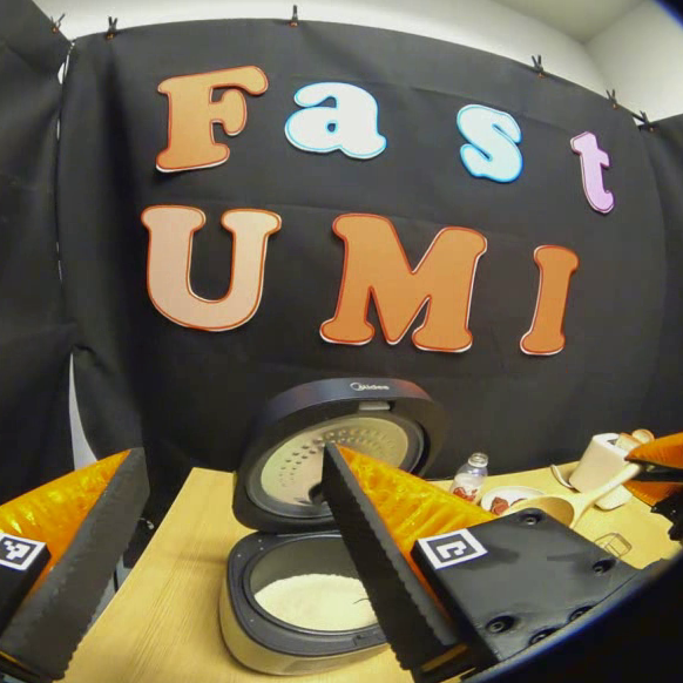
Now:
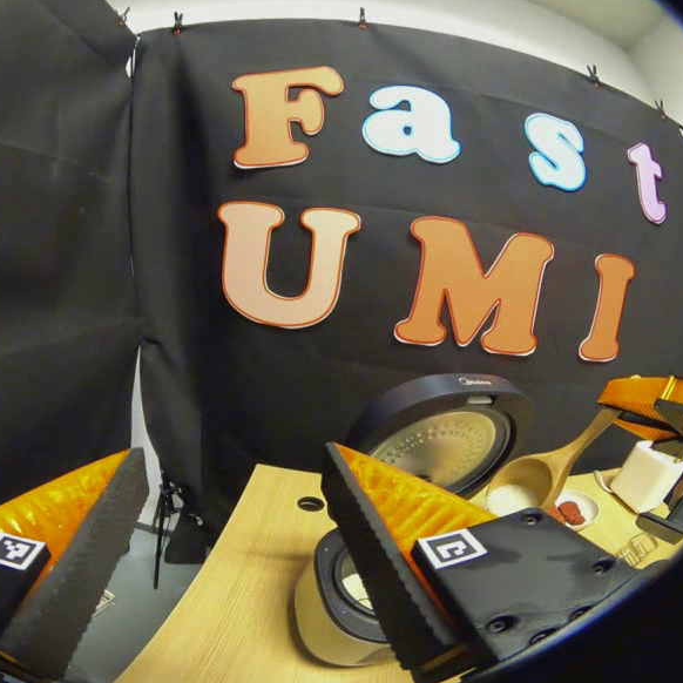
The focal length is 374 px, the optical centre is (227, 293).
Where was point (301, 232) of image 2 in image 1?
[221, 234]
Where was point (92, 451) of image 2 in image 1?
[32, 454]
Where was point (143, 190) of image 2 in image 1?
[70, 197]
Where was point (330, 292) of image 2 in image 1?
[253, 293]
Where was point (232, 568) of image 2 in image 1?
[163, 571]
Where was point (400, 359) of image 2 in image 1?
[327, 359]
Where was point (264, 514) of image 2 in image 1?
[197, 518]
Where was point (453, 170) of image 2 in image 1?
[379, 166]
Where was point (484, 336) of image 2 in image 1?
[415, 333]
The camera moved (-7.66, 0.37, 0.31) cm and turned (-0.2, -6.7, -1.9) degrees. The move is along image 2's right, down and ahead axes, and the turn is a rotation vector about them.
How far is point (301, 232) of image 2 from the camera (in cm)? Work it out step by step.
In image 1: (221, 234)
Lens distortion: too large to triangulate
Depth by eye ≈ 81.9 cm
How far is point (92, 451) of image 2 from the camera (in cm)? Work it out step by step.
In image 1: (32, 454)
Lens distortion: too large to triangulate
Depth by eye ≈ 77.0 cm
